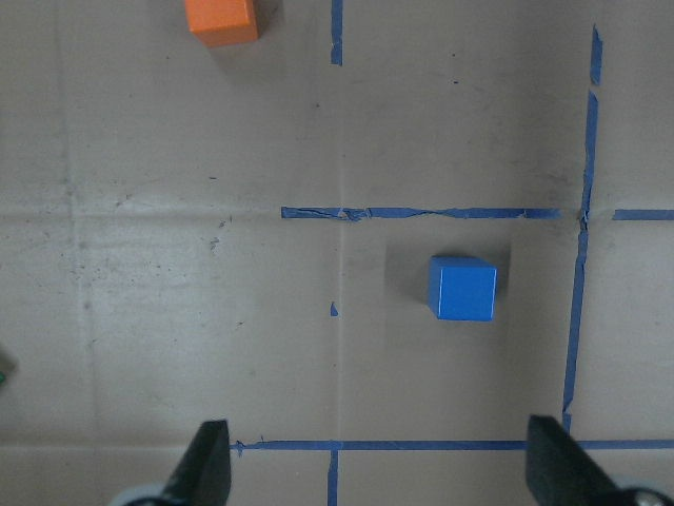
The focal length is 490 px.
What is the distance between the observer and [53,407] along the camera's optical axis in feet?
1.628

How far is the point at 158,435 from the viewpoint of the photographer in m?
0.502

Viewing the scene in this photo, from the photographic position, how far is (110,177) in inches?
18.05

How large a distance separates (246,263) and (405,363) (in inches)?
7.31

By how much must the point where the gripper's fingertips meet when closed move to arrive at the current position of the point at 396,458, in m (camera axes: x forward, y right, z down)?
(0.346, 0.047, 0.154)

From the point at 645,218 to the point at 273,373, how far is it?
390mm

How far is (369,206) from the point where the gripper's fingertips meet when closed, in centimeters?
32.0

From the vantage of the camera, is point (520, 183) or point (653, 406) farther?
point (653, 406)

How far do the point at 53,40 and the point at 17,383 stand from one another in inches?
13.14

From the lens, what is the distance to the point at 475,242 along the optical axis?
0.469m

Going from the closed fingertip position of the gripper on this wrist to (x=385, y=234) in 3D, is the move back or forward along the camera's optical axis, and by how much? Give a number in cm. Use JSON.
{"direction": "forward", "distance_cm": 30.8}

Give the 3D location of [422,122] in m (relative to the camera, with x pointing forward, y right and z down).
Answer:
(0.451, 0.077, -0.120)

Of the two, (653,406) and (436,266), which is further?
(653,406)

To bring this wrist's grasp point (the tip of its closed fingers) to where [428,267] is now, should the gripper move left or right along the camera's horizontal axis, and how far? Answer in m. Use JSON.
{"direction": "right", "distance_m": 0.074}

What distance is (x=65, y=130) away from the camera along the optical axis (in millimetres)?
451

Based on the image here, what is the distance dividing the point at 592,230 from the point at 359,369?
262 mm

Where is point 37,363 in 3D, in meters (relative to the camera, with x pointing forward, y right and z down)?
(0.488, -0.302, 0.110)

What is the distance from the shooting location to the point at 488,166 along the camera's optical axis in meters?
0.457

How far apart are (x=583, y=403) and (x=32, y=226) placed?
0.571 m

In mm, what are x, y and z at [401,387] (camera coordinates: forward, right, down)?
(493, 63, 135)

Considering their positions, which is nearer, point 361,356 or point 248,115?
point 248,115

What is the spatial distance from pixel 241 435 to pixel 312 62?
0.371m

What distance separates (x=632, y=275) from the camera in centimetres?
47.5

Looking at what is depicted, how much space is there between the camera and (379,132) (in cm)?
45.2

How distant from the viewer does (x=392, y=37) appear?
439 mm
